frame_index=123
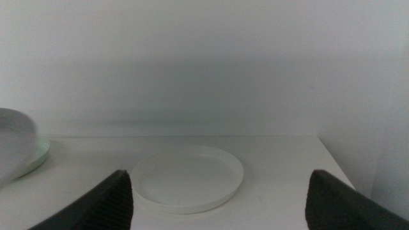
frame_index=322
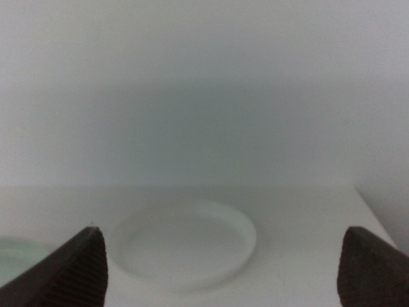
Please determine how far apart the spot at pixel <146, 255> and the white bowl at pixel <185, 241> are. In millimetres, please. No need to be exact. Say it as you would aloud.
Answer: fifty-five millimetres
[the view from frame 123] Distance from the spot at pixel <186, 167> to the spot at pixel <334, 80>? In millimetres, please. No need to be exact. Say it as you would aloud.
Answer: three hundred fifty-three millimetres
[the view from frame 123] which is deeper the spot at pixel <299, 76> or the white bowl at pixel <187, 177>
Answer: the spot at pixel <299, 76>
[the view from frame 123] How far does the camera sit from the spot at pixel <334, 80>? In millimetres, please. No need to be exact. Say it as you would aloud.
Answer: six hundred one millimetres
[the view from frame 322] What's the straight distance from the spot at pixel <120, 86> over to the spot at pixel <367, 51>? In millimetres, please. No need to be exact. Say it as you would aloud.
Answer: three hundred seventy-nine millimetres
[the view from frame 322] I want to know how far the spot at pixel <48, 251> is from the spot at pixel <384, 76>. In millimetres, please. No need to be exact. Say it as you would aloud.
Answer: five hundred thirty-two millimetres
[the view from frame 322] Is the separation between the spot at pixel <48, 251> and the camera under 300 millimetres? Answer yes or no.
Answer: no
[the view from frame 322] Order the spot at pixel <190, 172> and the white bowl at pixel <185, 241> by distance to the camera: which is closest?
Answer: the white bowl at pixel <185, 241>
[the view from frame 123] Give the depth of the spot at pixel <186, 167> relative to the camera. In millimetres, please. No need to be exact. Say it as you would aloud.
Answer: five hundred twenty-seven millimetres
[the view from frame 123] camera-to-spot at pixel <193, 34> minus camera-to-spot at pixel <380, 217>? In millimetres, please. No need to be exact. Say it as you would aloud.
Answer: five hundred two millimetres
